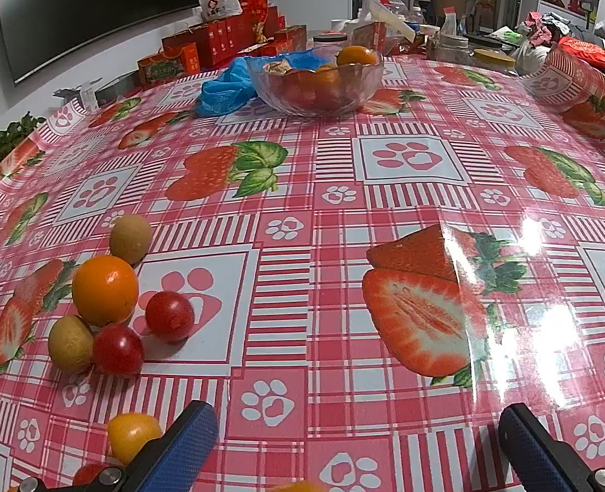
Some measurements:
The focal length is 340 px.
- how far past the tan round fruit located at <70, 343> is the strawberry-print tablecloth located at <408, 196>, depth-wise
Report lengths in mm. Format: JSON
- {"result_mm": 70}
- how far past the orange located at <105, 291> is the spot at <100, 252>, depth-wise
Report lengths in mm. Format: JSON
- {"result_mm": 61}
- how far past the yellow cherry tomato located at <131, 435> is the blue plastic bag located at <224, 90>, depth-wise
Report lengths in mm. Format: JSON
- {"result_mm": 240}
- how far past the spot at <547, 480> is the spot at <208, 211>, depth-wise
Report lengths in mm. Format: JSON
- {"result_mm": 152}
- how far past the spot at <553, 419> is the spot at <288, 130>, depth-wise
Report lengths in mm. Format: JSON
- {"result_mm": 190}
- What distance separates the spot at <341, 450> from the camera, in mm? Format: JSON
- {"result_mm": 97}
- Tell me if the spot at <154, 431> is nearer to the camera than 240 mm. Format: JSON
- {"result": true}
